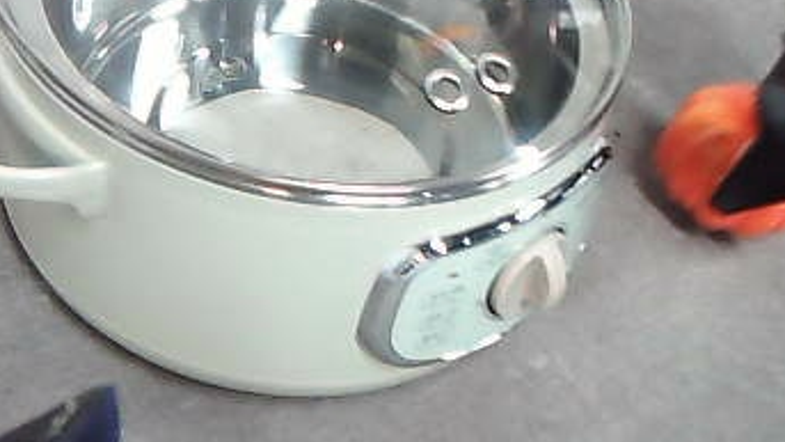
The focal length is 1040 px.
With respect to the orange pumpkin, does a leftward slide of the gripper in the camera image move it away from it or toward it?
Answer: away from it
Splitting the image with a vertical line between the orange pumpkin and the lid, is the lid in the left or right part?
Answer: left
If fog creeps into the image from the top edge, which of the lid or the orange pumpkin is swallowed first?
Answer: the lid
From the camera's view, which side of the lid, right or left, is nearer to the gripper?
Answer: right
